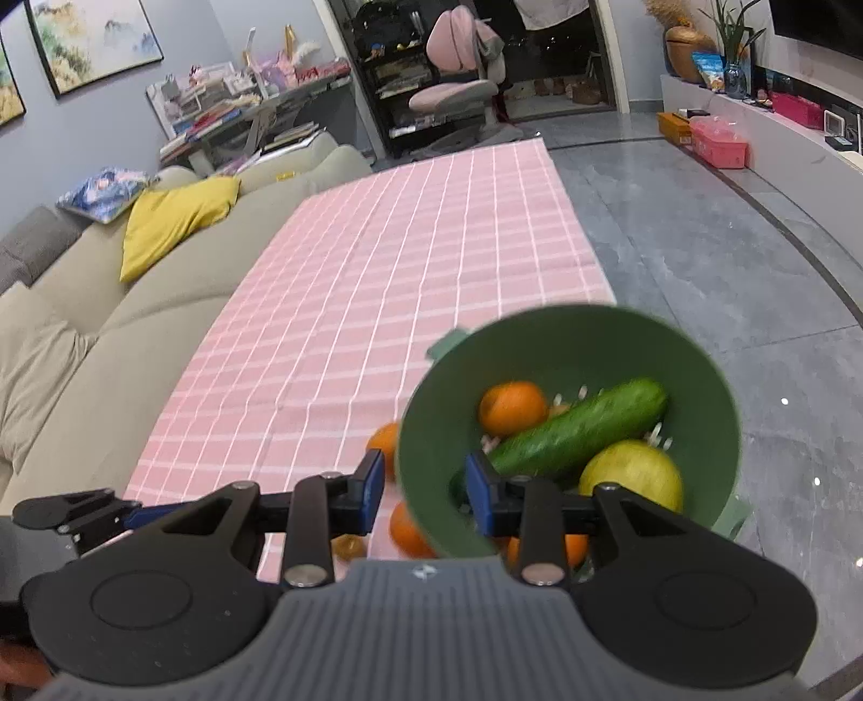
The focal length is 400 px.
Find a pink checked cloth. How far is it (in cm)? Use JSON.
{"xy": [313, 356], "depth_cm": 45.6}
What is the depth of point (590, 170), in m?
1.578
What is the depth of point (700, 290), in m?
0.883
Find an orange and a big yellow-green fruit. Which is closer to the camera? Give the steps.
Orange: at (513, 407), depth ≈ 26.3 cm
Big yellow-green fruit: at (642, 468), depth ≈ 19.0 cm
Compare the depths: 19.0 < 26.3
Closer: big yellow-green fruit
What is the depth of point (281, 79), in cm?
206.3
